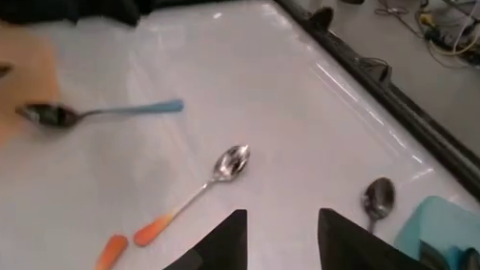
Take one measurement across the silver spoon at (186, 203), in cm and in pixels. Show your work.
Physical size: about 17.4 cm
Edge pixels: (140, 246), (248, 148)
Apparent size = sqrt((248 - 140)^2 + (246 - 148)^2) = 146 px
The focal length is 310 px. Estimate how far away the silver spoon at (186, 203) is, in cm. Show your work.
Depth = focal length * physical size / apparent size = 310 * 17.4 / 146 = 36.9 cm
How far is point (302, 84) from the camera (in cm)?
52.1
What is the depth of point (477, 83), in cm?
216.0
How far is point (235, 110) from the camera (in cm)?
46.4
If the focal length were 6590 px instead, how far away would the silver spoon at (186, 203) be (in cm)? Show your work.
Depth = focal length * physical size / apparent size = 6590 * 17.4 / 146 = 785.4 cm
